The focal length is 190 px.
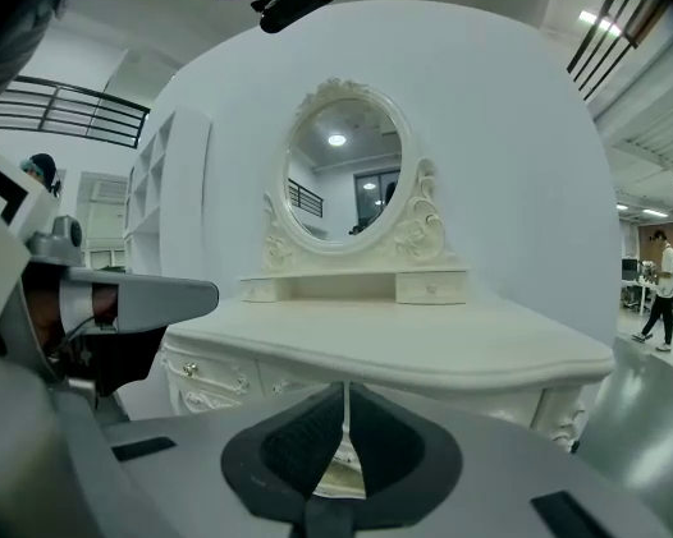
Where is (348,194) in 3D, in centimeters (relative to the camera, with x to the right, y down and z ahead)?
(4.1, -25.7, 64.6)

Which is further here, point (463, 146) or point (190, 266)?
point (190, 266)

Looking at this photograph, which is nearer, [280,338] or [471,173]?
[280,338]

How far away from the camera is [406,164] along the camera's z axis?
52.8 centimetres

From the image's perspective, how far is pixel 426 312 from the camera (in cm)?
34.7

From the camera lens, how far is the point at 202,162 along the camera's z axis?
946mm

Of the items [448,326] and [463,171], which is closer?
[448,326]

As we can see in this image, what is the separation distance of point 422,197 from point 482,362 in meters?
0.482

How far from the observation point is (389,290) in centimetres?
50.5

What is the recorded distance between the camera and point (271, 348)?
0.231 meters

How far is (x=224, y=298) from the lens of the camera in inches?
34.60

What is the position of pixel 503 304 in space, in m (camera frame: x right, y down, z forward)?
(0.375, 0.072, 0.342)

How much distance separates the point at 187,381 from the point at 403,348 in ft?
1.585

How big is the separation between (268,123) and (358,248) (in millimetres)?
743

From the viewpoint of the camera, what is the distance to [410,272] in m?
0.426

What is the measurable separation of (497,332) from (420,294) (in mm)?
213

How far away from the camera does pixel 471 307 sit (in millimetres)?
350

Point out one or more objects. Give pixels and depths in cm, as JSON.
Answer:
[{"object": "drawer", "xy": [224, 381], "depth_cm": 30.7}]
